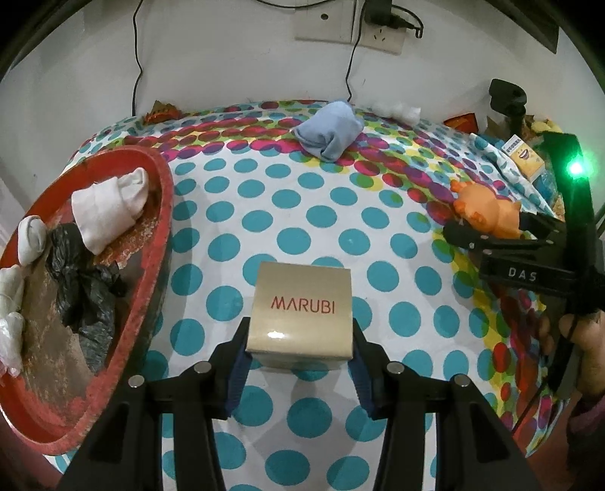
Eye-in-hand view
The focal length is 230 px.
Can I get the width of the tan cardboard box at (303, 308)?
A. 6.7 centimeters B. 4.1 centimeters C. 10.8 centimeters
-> B. 4.1 centimeters
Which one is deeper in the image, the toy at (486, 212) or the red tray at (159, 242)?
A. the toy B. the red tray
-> A. the toy
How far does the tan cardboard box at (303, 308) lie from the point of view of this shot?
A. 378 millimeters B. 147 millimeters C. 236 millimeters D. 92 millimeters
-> D. 92 millimeters
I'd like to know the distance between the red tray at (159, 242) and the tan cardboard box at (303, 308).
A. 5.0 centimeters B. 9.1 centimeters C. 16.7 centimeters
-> B. 9.1 centimeters
